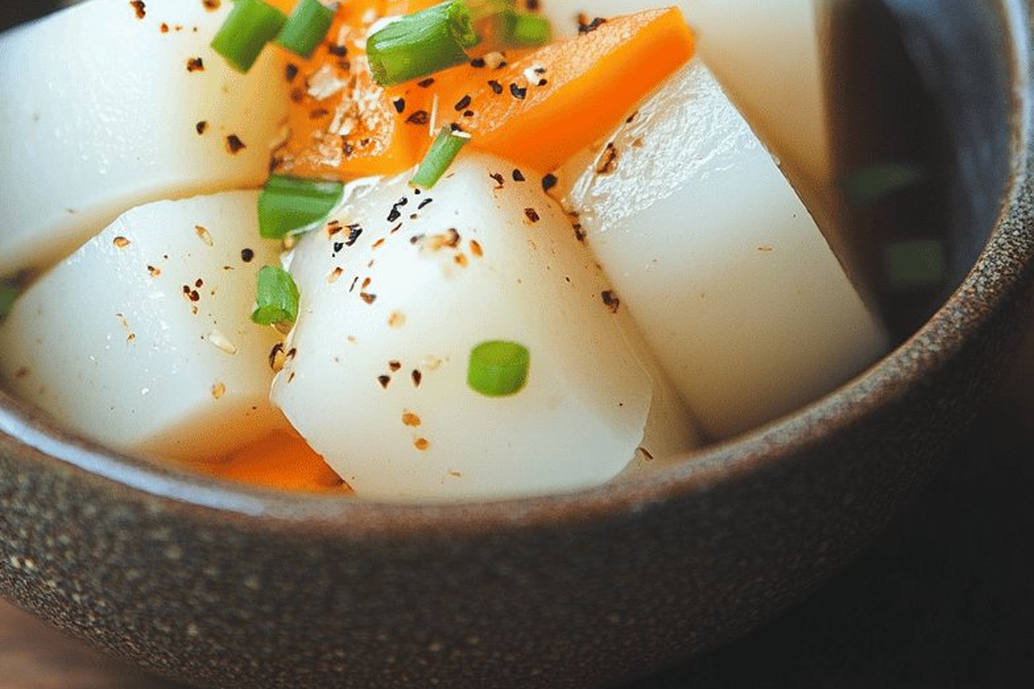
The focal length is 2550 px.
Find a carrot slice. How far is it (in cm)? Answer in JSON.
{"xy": [569, 89], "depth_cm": 24.8}
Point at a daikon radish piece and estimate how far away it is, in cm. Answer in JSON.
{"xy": [430, 331], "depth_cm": 23.4}
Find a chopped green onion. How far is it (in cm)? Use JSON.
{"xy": [421, 42], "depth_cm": 24.9}
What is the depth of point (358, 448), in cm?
23.5
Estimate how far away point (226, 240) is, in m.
0.25
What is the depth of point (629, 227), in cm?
24.8
